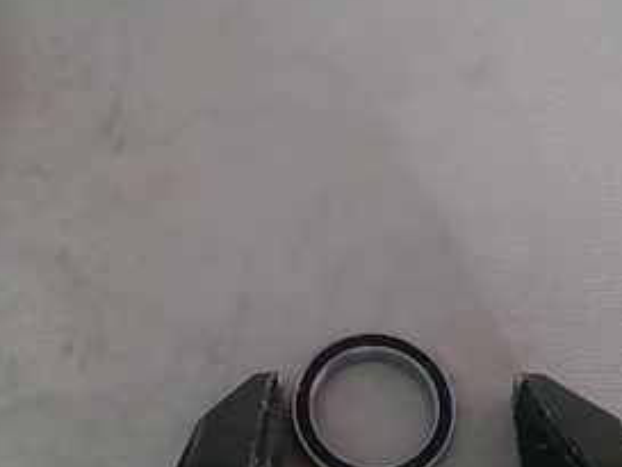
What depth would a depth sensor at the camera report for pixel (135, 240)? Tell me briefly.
About 0.119 meters from the camera.
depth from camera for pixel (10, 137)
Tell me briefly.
Pixel (10, 137) sits about 0.126 meters away.
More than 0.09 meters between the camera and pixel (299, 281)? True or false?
True
